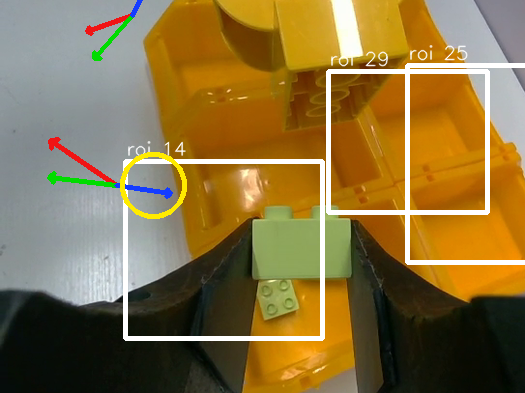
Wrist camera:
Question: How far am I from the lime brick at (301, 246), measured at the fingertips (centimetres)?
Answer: 2 centimeters

